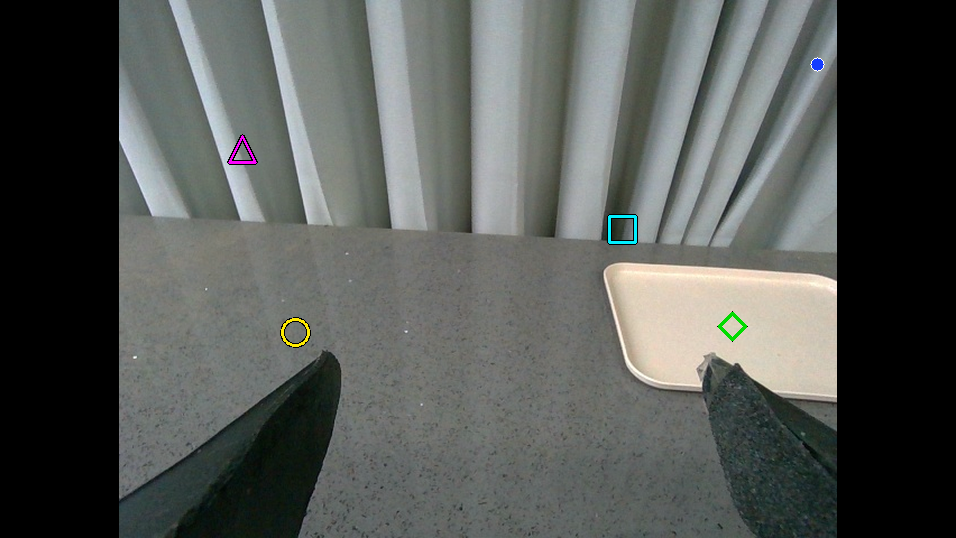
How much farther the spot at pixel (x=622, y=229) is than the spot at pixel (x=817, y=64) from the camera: 19 centimetres.
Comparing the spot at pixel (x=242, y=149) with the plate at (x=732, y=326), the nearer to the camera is the plate at (x=732, y=326).
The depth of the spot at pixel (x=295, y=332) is 49 centimetres.
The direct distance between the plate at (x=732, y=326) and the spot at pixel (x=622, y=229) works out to 25 centimetres.
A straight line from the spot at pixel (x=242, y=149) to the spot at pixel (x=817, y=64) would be 75 centimetres long.
